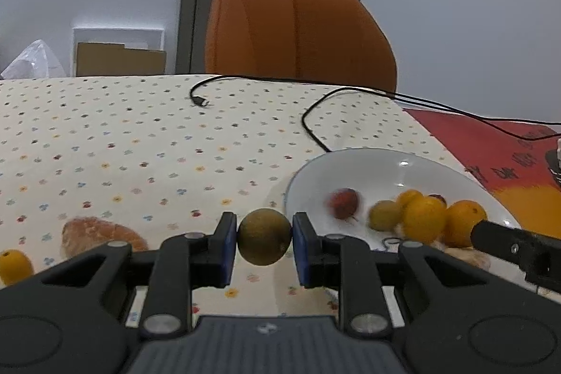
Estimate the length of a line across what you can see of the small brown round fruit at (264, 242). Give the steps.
True span ≈ 2.4 cm
Edges: (264, 208), (264, 265)
Span in pixels = 265 - 208 = 57 px
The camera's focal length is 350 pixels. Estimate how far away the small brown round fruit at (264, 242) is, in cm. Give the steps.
Distance from the camera = focal length · true span / span in pixels = 350 · 2.4 / 57 = 14.7 cm
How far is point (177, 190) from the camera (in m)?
0.290
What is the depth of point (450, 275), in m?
0.080
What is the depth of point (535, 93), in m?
0.742
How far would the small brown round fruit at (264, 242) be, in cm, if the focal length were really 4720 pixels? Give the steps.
Distance from the camera = focal length · true span / span in pixels = 4720 · 2.4 / 57 = 198.7 cm
